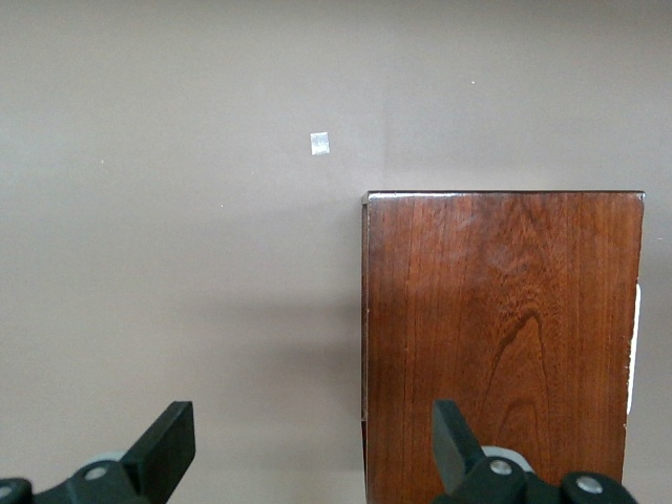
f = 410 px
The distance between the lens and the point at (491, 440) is 15.8 inches.
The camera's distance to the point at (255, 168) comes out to 22.8 inches.
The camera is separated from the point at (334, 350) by 23.9 inches.
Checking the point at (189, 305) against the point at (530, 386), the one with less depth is the point at (530, 386).
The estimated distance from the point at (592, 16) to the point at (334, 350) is 23.1 inches.
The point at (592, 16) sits 21.6 inches from the camera.
